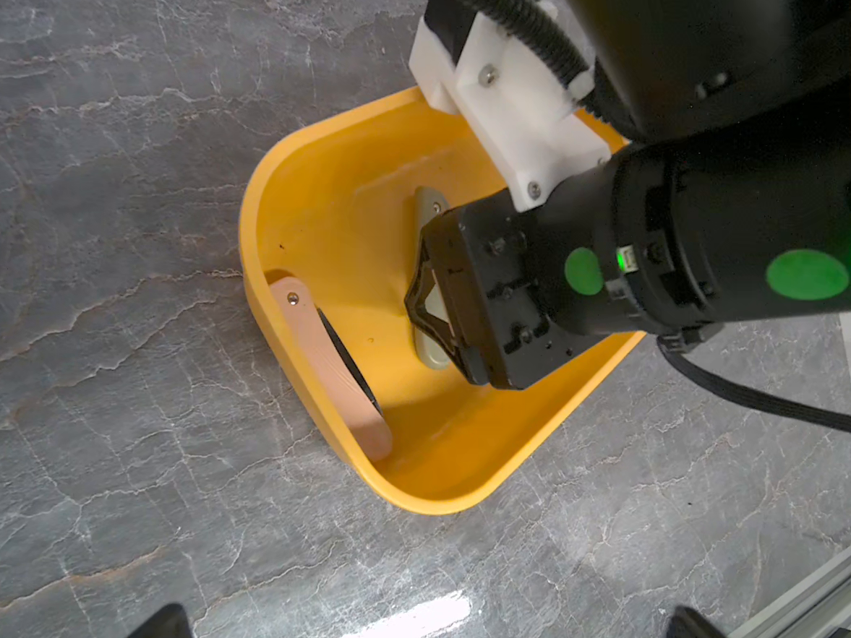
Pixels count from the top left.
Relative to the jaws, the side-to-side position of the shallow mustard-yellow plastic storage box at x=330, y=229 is 1.9 inches left.
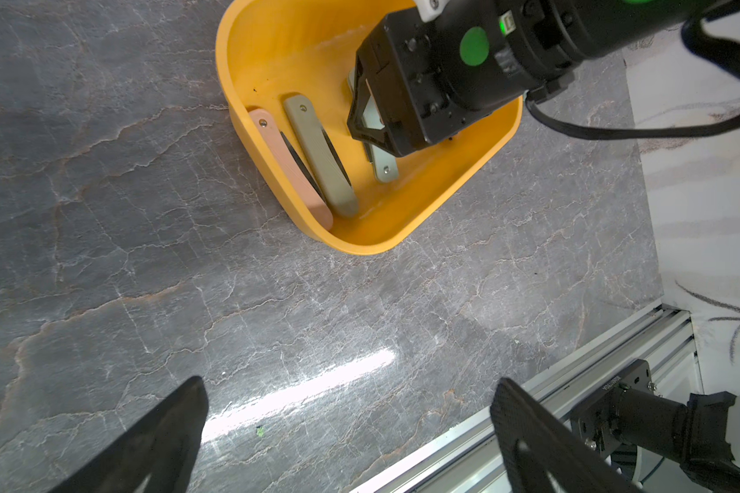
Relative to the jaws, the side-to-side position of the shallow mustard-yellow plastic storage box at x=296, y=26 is 1.4 inches left.
